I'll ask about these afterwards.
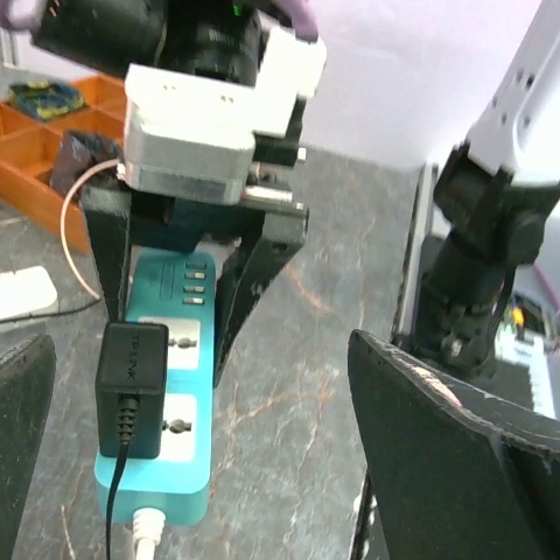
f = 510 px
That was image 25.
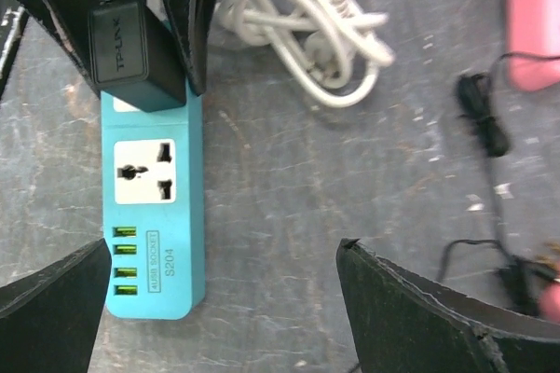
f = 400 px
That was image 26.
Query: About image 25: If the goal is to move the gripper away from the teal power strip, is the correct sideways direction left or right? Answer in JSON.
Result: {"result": "right"}
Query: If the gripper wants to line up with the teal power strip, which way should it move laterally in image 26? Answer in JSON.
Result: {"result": "left"}
